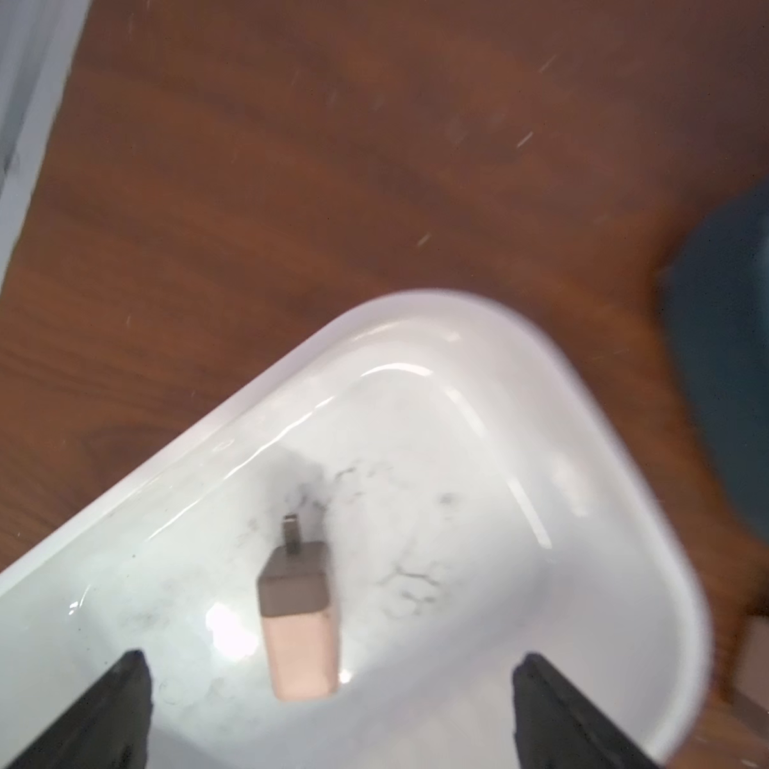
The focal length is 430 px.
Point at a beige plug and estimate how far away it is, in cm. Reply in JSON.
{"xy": [295, 583], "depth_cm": 16.5}
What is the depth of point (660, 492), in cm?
19.1
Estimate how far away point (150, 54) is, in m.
0.187
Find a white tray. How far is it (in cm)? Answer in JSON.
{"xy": [427, 430], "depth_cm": 19.1}
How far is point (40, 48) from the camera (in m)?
0.204
